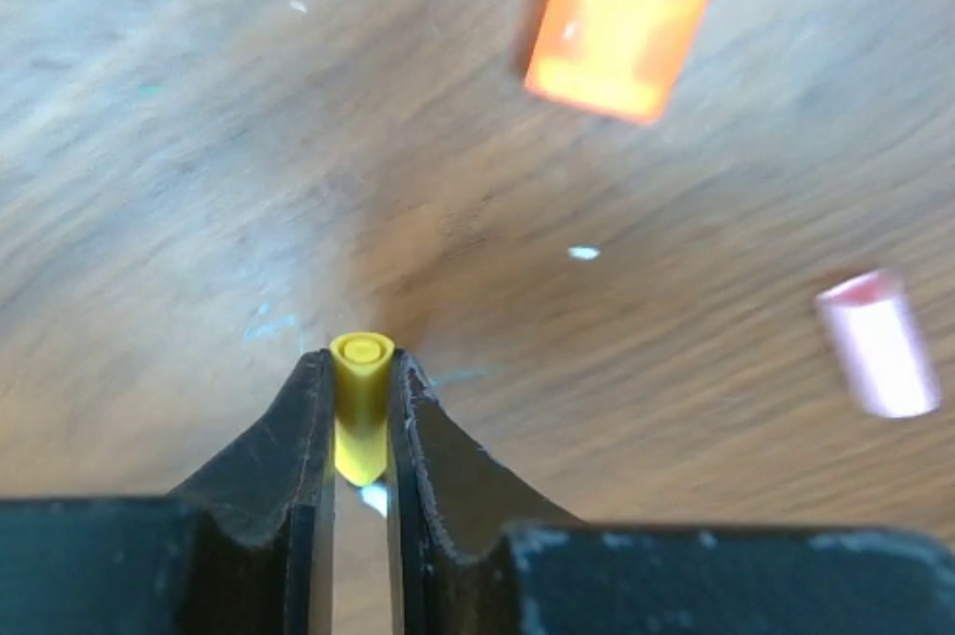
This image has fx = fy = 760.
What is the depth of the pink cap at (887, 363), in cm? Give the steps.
True size ≈ 3.3 cm
Edges: (852, 277), (909, 416)
Size in pixels = sqrt((909 - 852)^2 + (416 - 277)^2) = 150 px
Distance from the camera = focal length * true size / size in pixels = 760 * 3.3 / 150 = 16.7 cm
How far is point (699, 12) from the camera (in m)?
0.132
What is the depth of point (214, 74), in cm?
15.4
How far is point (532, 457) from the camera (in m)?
0.183
